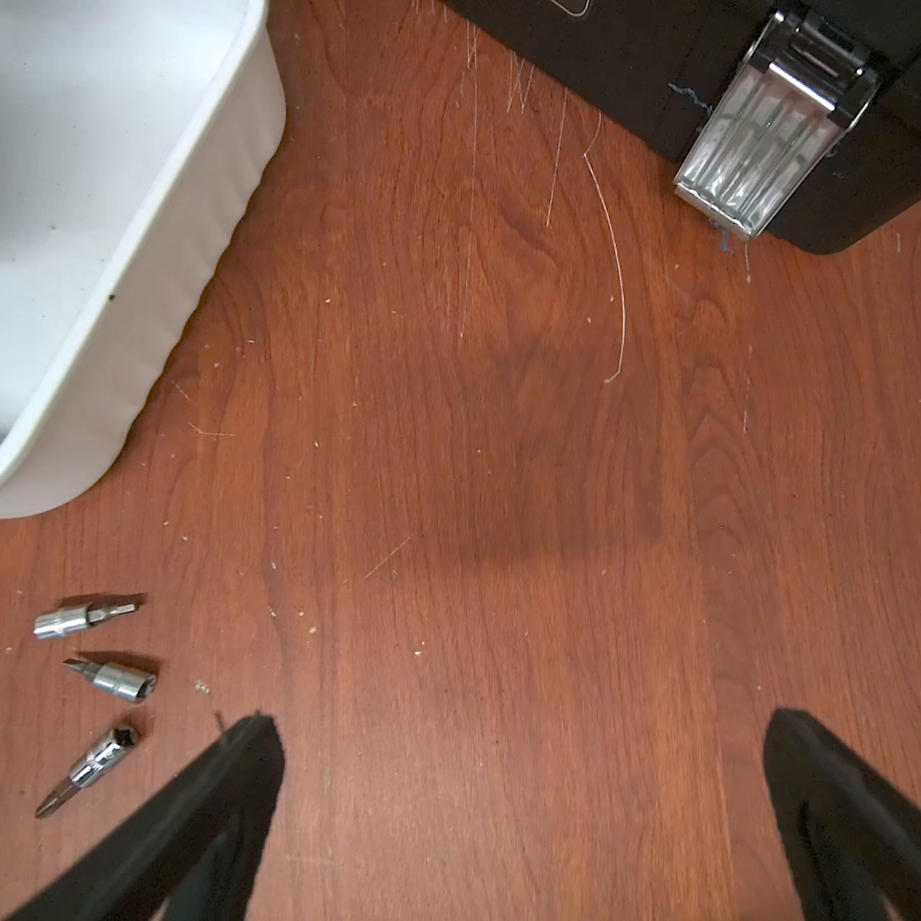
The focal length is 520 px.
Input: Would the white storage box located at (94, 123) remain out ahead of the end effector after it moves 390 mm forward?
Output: No.
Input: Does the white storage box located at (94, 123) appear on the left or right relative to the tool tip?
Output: Left.
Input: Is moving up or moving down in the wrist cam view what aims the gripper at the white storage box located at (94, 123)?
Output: Up.
